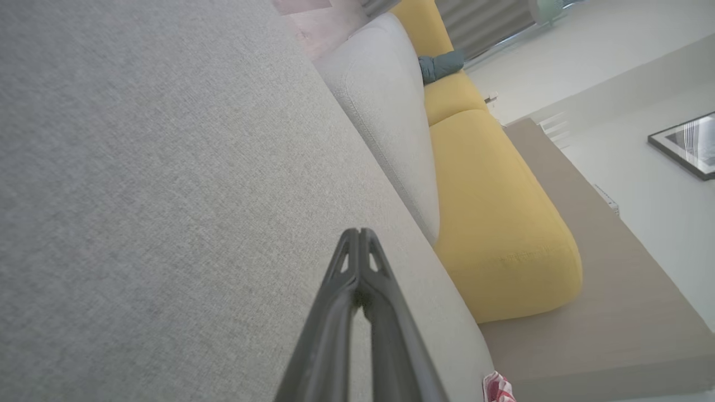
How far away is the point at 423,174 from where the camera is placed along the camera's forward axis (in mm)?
792

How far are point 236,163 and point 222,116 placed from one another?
0.036m

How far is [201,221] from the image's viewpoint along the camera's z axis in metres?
0.156

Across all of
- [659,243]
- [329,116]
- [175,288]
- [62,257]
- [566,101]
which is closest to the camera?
[62,257]

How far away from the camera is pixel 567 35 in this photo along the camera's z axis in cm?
232.5

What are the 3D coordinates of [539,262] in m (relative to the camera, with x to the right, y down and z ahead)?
(0.486, 0.134, 0.720)

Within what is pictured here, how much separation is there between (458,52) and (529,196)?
76.09 inches

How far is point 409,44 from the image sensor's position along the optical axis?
7.148ft

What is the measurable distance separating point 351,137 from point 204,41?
219 mm

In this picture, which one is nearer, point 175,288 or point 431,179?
point 175,288

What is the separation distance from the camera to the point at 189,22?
202 mm

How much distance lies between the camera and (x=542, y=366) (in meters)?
0.769

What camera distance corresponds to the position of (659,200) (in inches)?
45.71

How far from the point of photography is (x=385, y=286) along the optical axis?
0.074 metres

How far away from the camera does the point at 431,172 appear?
3.066ft

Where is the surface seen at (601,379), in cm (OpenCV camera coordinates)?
(67.7, 46.4, 71.8)

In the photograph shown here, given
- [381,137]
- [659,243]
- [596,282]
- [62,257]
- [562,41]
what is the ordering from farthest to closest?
[562,41] > [659,243] > [596,282] > [381,137] > [62,257]

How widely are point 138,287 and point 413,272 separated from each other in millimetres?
325

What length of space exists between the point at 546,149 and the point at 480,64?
6.925 feet

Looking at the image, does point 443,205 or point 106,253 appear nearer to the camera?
point 106,253

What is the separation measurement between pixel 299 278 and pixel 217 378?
0.262 ft

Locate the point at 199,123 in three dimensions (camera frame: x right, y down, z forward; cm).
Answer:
(-10.3, -5.9, 17.6)

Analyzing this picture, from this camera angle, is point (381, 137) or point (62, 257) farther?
point (381, 137)
